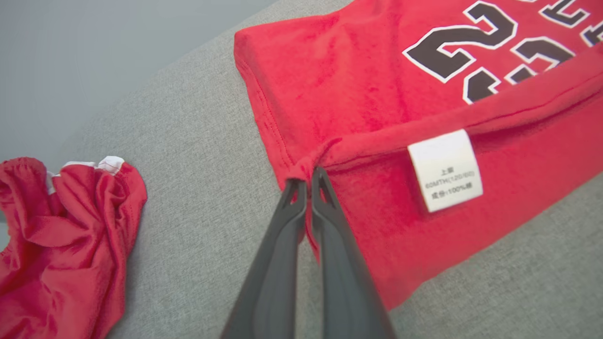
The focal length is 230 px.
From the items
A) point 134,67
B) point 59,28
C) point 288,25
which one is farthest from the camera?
point 134,67

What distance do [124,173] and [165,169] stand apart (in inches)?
1.89

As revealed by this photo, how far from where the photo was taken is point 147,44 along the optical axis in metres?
0.49

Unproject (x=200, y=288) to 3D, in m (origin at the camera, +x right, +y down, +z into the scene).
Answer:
(-0.068, 0.086, 0.153)

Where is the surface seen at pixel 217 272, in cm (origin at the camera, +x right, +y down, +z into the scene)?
(-5.6, 7.5, 15.4)

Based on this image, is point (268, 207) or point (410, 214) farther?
point (268, 207)

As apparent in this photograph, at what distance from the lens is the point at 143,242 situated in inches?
7.07

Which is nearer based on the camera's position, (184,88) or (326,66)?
(326,66)

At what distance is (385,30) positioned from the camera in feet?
0.62

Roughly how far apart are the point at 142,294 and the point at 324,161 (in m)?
0.17

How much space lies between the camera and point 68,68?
18.08 inches

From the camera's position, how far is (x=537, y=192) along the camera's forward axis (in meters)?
0.13

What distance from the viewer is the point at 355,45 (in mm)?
192

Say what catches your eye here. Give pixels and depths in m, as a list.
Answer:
- red cloth (61, 244): 0.166 m
- jersey (367, 89): 0.175 m
- white care label (445, 169): 0.106 m

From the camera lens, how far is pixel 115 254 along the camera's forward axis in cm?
16.0

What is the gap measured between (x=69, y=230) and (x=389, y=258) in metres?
0.23

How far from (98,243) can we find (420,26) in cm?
29.6

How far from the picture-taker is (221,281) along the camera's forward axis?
5.95 inches
